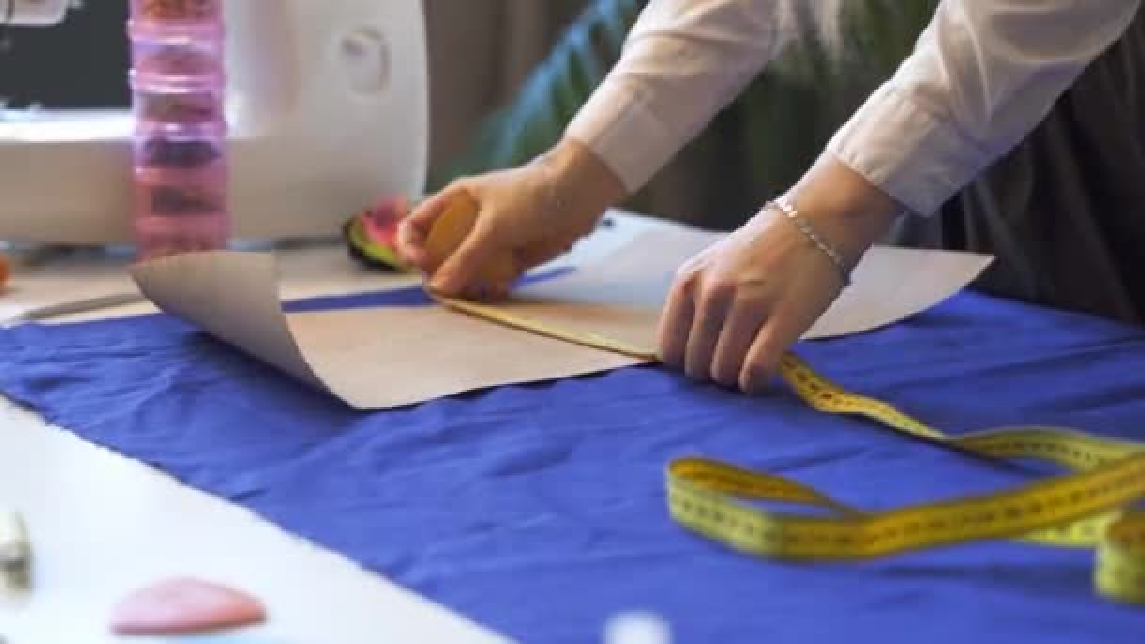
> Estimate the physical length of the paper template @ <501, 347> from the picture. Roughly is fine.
0.5 m
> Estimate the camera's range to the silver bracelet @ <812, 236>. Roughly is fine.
1.4 m
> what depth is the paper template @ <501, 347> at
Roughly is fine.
1.5 m
